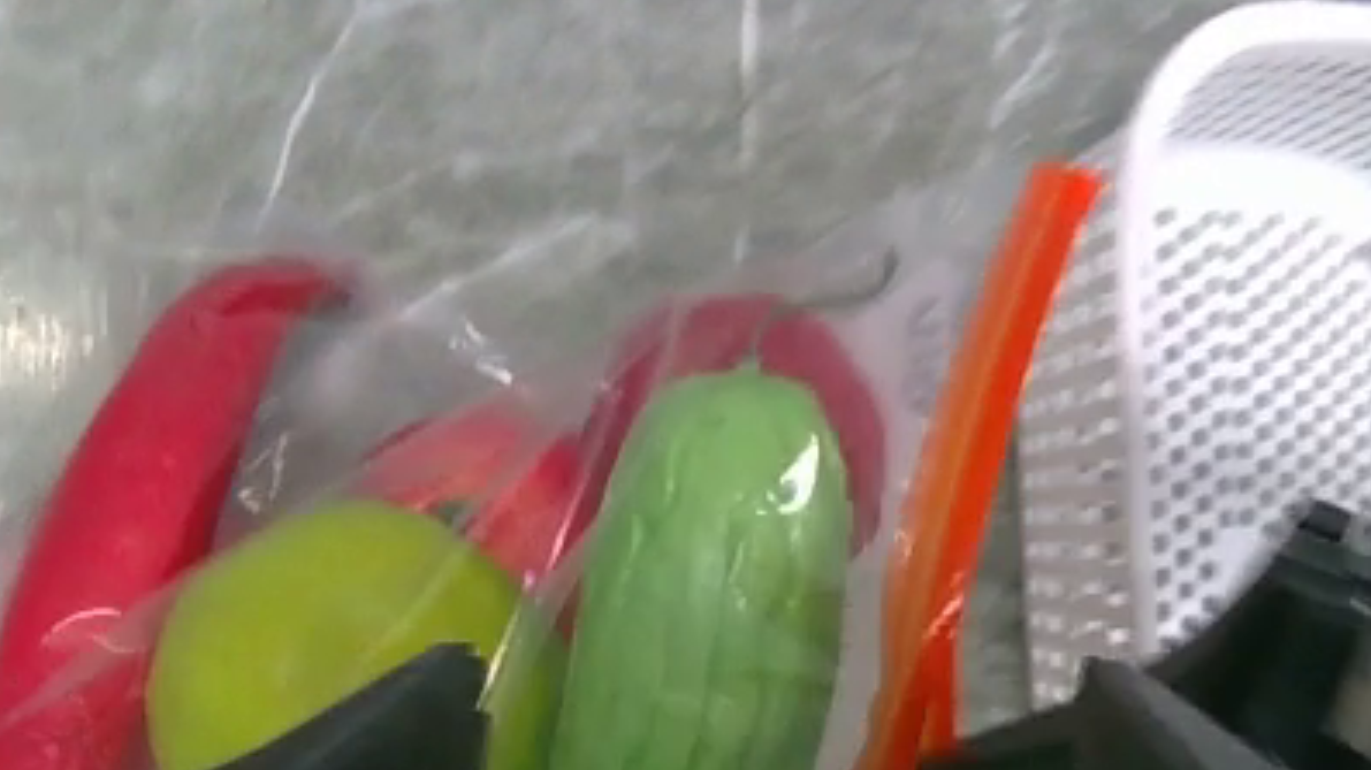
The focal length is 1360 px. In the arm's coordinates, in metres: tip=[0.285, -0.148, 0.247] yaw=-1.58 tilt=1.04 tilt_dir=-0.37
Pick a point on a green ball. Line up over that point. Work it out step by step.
Green ball: at (322, 602)
Going straight down, the gripper lands at: (353, 632)
Error right in the image ~ -0.026 m
Error up in the image ~ 0.009 m
Image right, in the arm's axes = (cos(yaw), sin(yaw)) = (cos(-1.58), sin(-1.58)) = (-0.009, -1.000)
Image up, in the arm's axes = (-sin(yaw), cos(yaw)) = (1.000, -0.009)
Move = error right * image right + error up * image up = -0.026 * (-0.009, -1.000) + 0.009 * (1.000, -0.009) = (0.009, 0.026) m
New position = tip + move = (0.285, -0.148) + (0.009, 0.026) = (0.294, -0.122) m
Length of the move = sqrt(0.009**2 + 0.026**2) = 0.028 m
Lined up before moving (within 0.02 m)? 0.028 >= 0.02, so no
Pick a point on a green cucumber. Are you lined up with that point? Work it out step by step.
Green cucumber: at (713, 599)
Going straight down, the gripper lands at: (353, 632)
Error right in the image ~ 0.030 m
Error up in the image ~ 0.010 m
Image right, in the arm's axes = (cos(yaw), sin(yaw)) = (cos(-1.58), sin(-1.58)) = (-0.009, -1.000)
Image up, in the arm's axes = (-sin(yaw), cos(yaw)) = (1.000, -0.009)
Move = error right * image right + error up * image up = 0.030 * (-0.009, -1.000) + 0.010 * (1.000, -0.009) = (0.010, -0.030) m
New position = tip + move = (0.285, -0.148) + (0.010, -0.030) = (0.295, -0.178) m
Length of the move = sqrt(0.010**2 + (-0.030)**2) = 0.032 m
Lined up (within 0.02 m)? 0.032 >= 0.02, so no
